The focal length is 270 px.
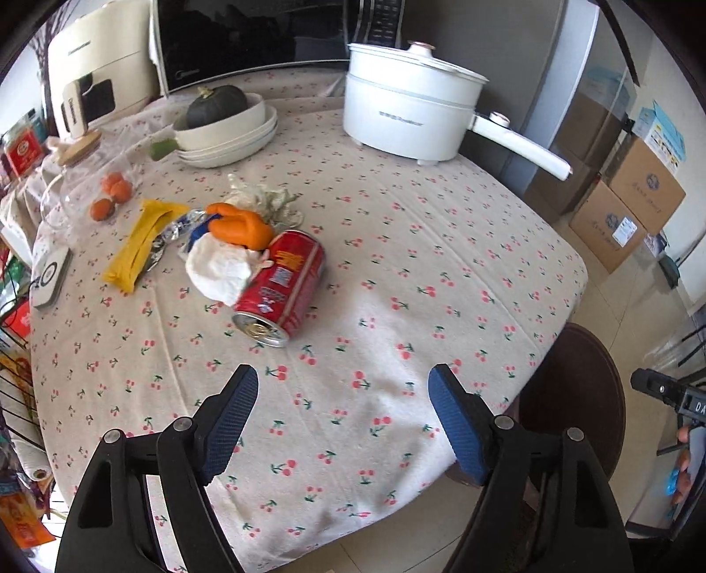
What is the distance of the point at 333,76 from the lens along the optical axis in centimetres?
43.8

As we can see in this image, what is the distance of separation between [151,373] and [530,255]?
0.458 meters

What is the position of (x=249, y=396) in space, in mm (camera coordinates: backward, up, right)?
(-100, -40, -39)

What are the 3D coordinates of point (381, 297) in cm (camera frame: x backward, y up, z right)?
(-23.7, 0.0, 3.2)

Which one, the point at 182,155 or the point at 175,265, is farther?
the point at 182,155

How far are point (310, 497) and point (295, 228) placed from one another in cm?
25.0

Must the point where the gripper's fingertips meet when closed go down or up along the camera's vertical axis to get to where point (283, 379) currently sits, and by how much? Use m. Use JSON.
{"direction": "down", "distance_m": 0.030}

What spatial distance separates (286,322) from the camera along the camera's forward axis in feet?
0.617

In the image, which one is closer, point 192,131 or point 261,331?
point 261,331

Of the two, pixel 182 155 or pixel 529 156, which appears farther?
pixel 529 156

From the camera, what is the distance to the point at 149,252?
23.5cm

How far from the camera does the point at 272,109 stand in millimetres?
356

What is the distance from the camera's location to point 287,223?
27.0 centimetres

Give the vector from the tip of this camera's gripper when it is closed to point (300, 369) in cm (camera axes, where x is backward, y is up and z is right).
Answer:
(-7.8, -2.3, -3.6)

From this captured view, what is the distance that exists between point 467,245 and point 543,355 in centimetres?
15.6

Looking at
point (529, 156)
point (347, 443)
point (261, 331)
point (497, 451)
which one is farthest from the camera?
point (529, 156)

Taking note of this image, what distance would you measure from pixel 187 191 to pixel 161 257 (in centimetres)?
12.3

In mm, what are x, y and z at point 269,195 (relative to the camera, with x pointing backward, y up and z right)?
(-256, 105, -78)

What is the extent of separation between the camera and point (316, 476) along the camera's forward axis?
0.164 m

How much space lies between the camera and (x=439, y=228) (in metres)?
0.306

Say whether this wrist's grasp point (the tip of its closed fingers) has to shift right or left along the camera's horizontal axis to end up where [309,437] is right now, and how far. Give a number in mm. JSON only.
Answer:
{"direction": "left", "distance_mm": 27}

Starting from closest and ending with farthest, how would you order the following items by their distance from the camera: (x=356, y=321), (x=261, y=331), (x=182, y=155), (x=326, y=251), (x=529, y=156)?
(x=261, y=331)
(x=356, y=321)
(x=326, y=251)
(x=182, y=155)
(x=529, y=156)

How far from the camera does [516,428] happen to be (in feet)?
0.216

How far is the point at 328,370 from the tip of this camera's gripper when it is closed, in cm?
8.4

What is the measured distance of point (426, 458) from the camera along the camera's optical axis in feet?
0.578

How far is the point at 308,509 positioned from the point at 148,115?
1.997 feet

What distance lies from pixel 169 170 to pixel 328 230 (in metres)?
0.307
